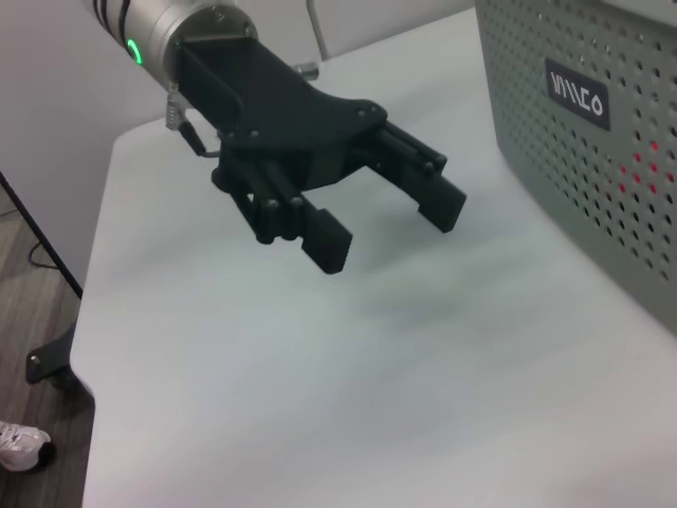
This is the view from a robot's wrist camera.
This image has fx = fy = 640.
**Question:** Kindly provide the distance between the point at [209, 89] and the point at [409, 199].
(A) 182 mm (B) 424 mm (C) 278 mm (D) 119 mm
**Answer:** (A) 182 mm

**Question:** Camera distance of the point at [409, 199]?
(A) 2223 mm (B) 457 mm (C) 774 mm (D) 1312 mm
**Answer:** (B) 457 mm

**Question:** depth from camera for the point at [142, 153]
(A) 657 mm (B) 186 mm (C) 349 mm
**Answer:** (A) 657 mm

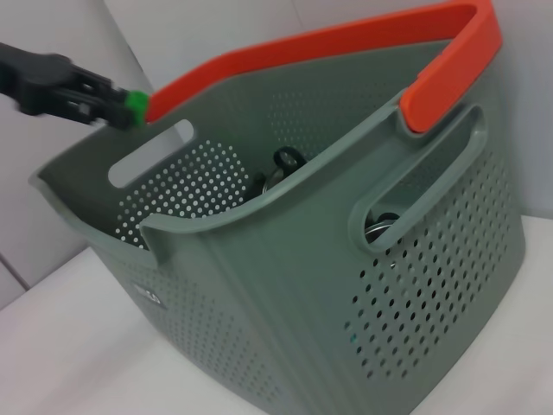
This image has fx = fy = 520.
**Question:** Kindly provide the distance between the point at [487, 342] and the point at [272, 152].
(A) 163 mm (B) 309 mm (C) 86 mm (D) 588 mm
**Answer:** (B) 309 mm

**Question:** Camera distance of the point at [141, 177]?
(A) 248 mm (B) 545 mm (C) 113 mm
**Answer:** (B) 545 mm

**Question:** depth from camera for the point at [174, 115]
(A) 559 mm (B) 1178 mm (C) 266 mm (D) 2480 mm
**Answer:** (A) 559 mm

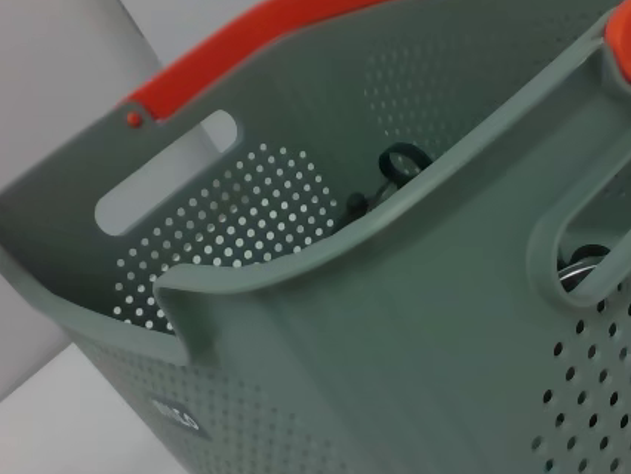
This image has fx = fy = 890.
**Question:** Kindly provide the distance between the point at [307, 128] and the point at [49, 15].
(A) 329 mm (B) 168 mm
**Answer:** (A) 329 mm

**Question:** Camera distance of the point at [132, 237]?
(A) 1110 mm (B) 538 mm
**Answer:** (B) 538 mm

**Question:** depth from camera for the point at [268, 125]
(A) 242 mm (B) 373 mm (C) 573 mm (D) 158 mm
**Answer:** (C) 573 mm

